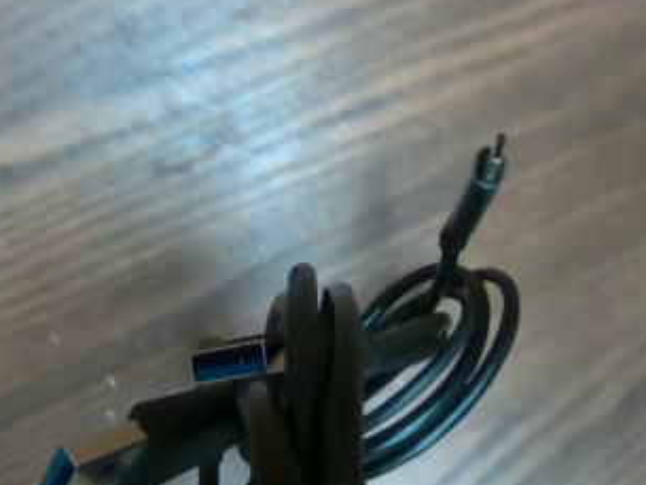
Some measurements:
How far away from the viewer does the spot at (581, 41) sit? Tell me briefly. In this image, the depth of the spot at (581, 41) is roughly 25.4 cm.
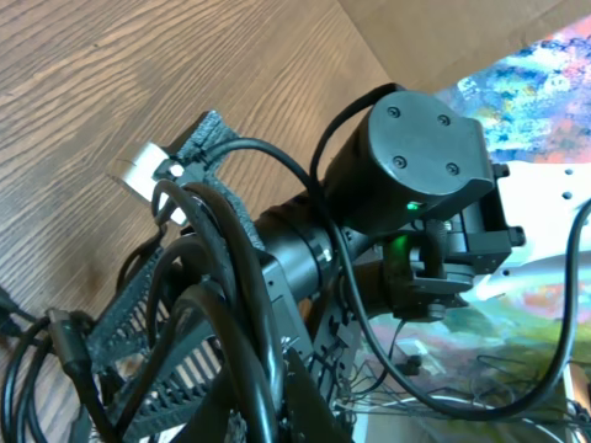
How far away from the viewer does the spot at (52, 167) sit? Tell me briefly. In this image, the depth of the spot at (52, 167) is roughly 31.1 cm.
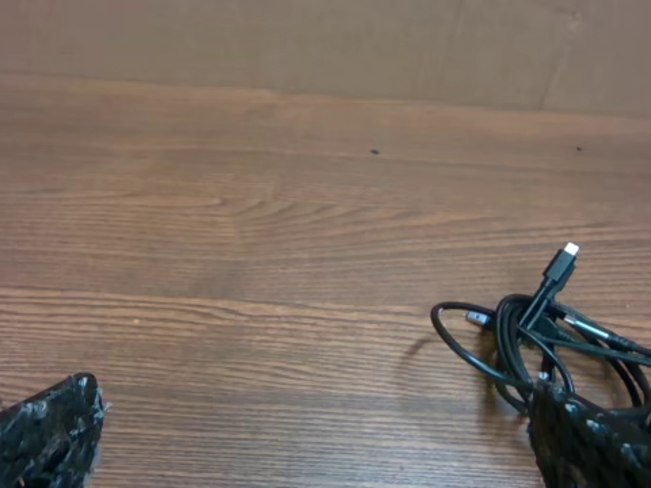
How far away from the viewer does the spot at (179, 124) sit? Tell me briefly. In this image, the depth of the spot at (179, 124) is roughly 50.9 cm.
